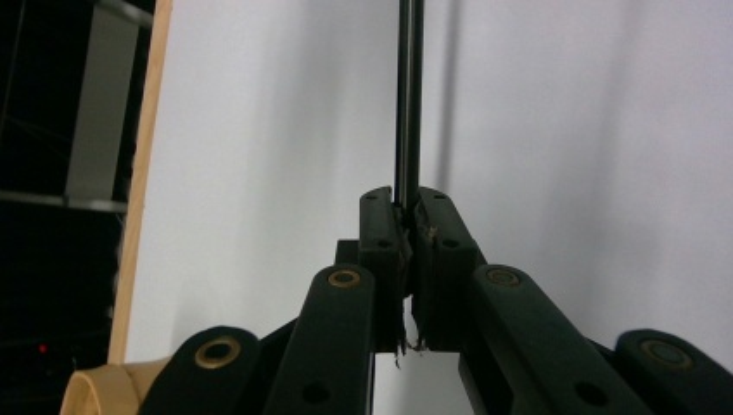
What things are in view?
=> A black gripper, a thin black rod, a white surface with a wooden edge, and part of a tan rounded object.
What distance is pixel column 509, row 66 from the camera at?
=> Roughly 16 cm
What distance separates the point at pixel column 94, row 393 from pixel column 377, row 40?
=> Roughly 24 cm
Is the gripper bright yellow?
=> No, it's black.
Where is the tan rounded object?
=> It is at the bottom left, next to the gripper and near the wooden edge.
